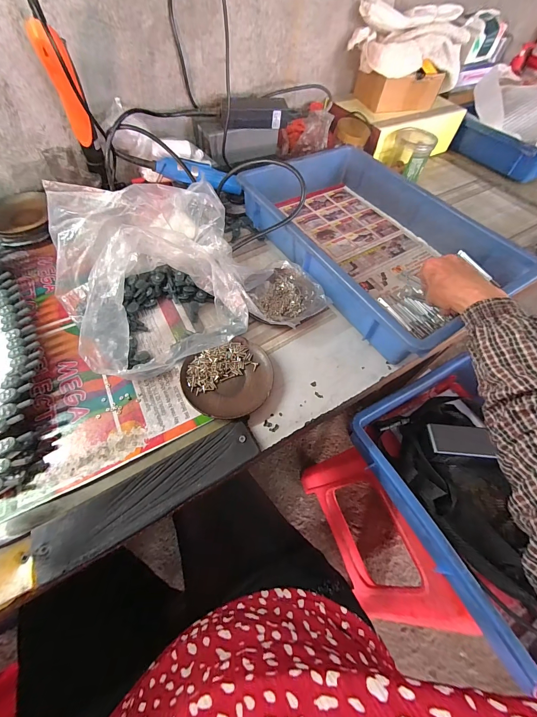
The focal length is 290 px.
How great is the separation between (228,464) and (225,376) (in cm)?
10.7

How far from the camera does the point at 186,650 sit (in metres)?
0.319

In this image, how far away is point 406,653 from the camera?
77.7 cm

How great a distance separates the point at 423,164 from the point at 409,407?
1.727 ft

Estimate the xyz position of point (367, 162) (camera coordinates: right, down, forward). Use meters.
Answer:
(0.203, -0.405, 0.583)

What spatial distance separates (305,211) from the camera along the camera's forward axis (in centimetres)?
58.6

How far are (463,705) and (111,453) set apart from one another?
0.335m

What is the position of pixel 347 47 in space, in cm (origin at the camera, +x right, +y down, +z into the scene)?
(17.5, -69.1, 60.7)

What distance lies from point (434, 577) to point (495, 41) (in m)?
1.182

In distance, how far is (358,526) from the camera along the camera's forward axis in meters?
0.920

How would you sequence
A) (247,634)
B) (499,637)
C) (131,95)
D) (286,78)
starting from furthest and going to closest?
(286,78)
(131,95)
(499,637)
(247,634)

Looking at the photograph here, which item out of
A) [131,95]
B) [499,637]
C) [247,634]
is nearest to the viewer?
[247,634]

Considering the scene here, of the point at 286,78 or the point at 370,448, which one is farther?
the point at 286,78

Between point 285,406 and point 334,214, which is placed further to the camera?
point 334,214

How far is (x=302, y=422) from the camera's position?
0.371 m

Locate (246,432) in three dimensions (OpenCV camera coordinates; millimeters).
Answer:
(-27, 84, 348)

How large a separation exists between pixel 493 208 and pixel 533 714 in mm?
801

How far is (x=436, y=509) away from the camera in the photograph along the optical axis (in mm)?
471

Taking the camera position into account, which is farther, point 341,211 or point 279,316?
point 341,211

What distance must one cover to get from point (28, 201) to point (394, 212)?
28.07 inches

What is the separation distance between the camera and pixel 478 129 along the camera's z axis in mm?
721

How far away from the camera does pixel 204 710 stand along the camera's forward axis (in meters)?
0.240

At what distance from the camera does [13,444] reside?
30.4 cm
